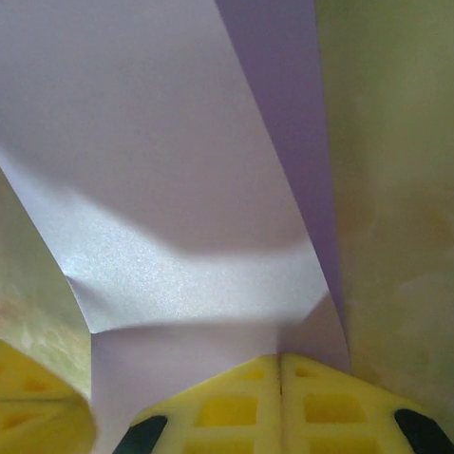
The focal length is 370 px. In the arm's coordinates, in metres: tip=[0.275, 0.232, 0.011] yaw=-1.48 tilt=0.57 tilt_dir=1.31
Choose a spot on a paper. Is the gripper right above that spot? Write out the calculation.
Paper: pixel (157, 188)
Where the gripper would land: (283, 368)
Error right in the picture ≈ -0.034 m
Error up in the picture ≈ 0.045 m
Picture right, in the arm's axes = (cos(yaw), sin(yaw)) = (cos(-1.48), sin(-1.48)) = (0.091, -0.996)
Picture up, in the arm's axes = (-sin(yaw), cos(yaw)) = (0.996, 0.091)
Move = error right × picture right + error up × picture up = -0.034 × (0.091, -0.996) + 0.045 × (0.996, 0.091) = (0.042, 0.038) m
New position = tip + move = (0.275, 0.232) + (0.042, 0.038) = (0.317, 0.270) m
Distance to move = √(0.042² + 0.038²) = 0.057 m
Lined up (within 0.02 m)? 0.057 ≥ 0.02, so no
